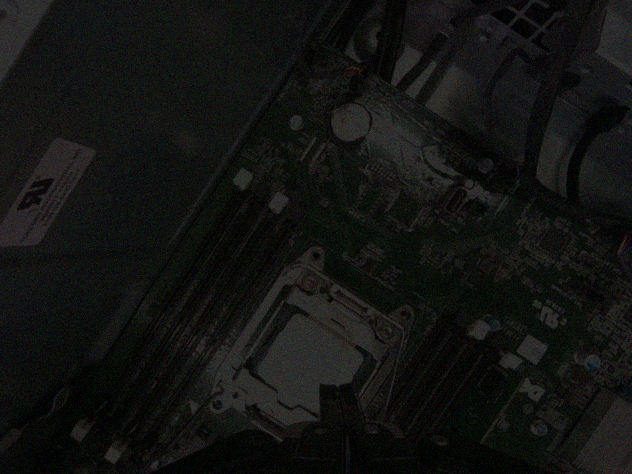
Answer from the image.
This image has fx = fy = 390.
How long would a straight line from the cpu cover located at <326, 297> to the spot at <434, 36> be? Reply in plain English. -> The direct distance between the cpu cover located at <326, 297> and the spot at <434, 36> works out to 16 cm.
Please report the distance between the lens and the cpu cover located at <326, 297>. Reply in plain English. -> The distance between the lens and the cpu cover located at <326, 297> is 20 cm.
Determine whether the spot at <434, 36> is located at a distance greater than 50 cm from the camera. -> No
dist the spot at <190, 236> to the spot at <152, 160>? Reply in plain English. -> The distance of the spot at <190, 236> from the spot at <152, 160> is about 8 cm.
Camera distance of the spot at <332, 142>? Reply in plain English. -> The scene depth at the spot at <332, 142> is 20 cm.
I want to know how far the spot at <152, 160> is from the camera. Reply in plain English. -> Measured from the camera, the spot at <152, 160> is 13 cm away.
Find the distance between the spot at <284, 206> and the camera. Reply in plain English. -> Measured from the camera, the spot at <284, 206> is 20 cm away.
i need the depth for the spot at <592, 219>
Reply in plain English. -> The spot at <592, 219> has a depth from the camera of 20 cm.
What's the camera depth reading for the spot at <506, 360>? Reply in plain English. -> The camera is separated from the spot at <506, 360> by 19 cm.
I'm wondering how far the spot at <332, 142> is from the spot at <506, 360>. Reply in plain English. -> A straight line from the spot at <506, 360> to the spot at <332, 142> would be 14 cm long.
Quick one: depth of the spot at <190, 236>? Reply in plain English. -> Along the camera's viewing axis, the spot at <190, 236> is 20 cm out.
